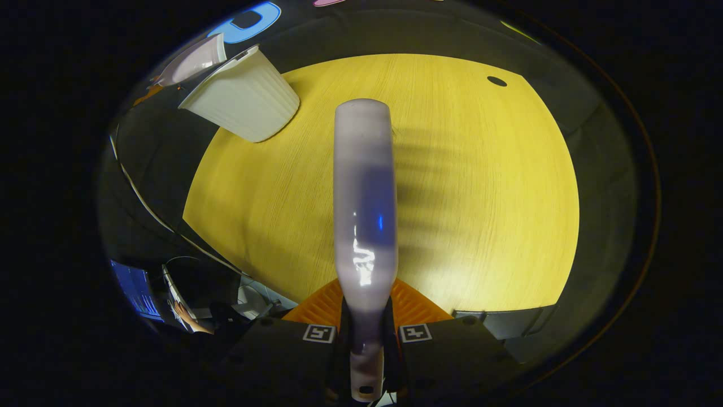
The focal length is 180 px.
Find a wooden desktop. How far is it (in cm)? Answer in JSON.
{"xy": [480, 226], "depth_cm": 18.5}
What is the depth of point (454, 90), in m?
0.221
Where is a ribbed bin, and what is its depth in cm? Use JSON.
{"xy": [248, 96], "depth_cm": 18.1}
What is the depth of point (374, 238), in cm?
8.9
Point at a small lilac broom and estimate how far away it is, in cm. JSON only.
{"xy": [364, 198], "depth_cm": 9.1}
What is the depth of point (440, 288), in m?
0.183
